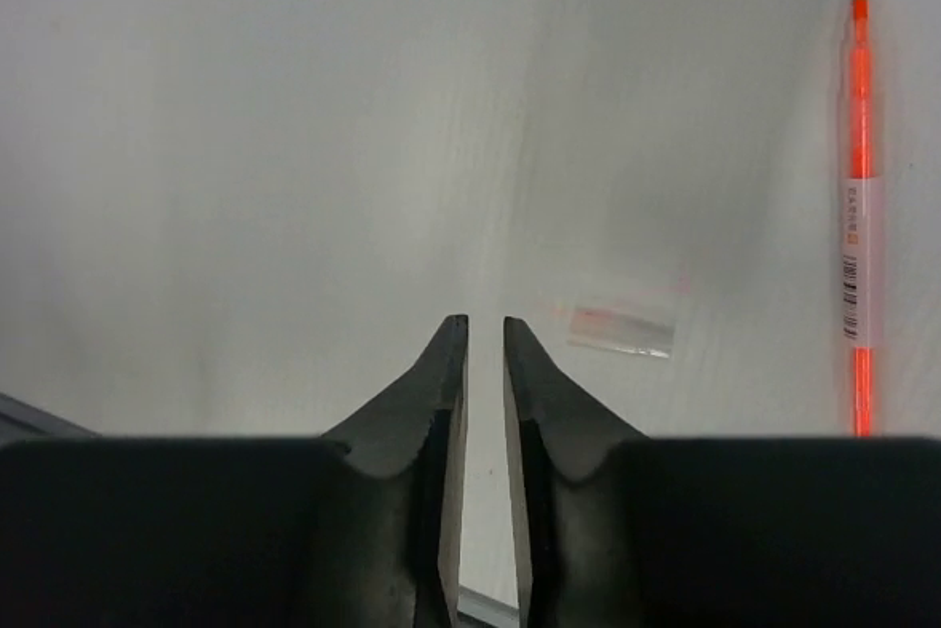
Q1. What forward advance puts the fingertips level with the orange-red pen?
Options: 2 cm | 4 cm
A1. 4 cm

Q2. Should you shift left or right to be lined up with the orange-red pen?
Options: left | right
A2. right

